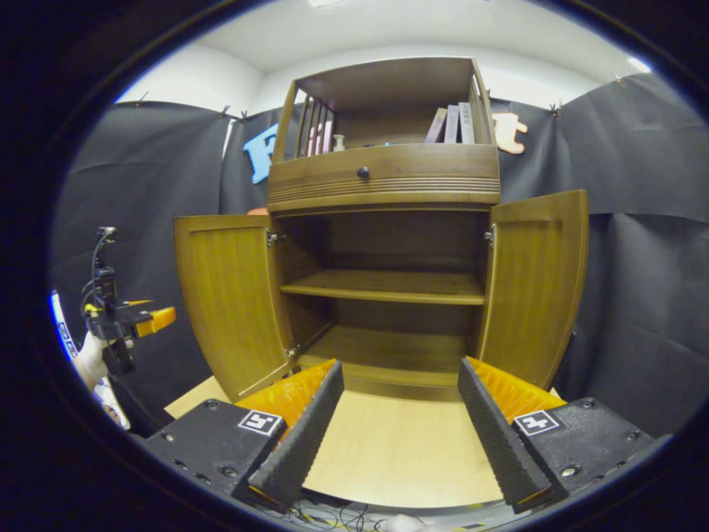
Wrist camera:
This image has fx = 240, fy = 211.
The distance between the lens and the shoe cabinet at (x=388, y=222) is 33 inches.
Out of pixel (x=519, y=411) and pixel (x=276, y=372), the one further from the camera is pixel (x=276, y=372).
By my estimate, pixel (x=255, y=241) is 21 inches from the camera.
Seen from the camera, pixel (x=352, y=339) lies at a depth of 33 inches.
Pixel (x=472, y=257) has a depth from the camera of 30 inches.
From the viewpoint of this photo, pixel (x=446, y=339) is 30 inches away.
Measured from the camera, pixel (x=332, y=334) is 35 inches away.
